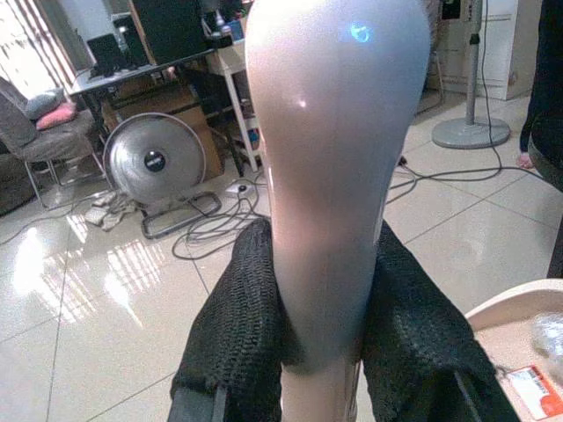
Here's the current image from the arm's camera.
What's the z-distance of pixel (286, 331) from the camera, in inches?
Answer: 2.8 inches
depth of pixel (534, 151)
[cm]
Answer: 84.3 centimetres
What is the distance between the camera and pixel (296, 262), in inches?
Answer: 2.5 inches
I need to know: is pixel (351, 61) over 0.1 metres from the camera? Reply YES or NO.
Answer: NO
